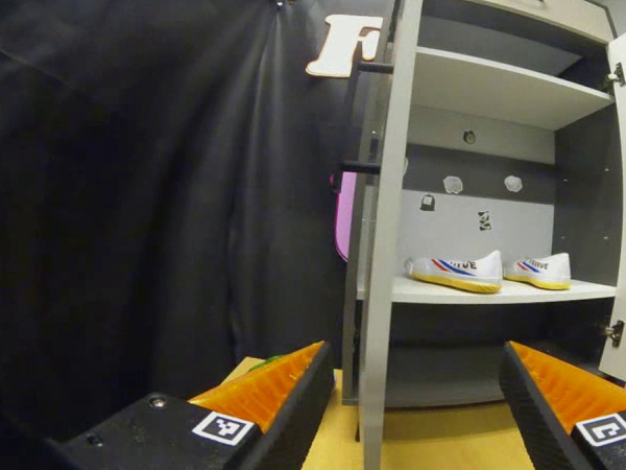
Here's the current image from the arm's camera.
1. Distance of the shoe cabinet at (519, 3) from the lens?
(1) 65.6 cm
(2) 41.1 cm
(2)
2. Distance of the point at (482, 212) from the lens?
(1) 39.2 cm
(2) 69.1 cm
(2)
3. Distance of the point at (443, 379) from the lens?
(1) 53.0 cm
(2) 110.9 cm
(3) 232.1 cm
(1)
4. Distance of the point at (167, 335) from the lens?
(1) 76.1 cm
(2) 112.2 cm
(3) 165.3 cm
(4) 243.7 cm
(1)
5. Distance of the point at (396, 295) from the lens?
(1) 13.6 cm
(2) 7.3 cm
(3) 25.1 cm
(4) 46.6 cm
(4)
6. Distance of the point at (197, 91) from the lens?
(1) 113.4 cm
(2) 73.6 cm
(2)
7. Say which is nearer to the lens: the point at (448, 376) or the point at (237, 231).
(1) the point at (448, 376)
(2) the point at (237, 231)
(1)
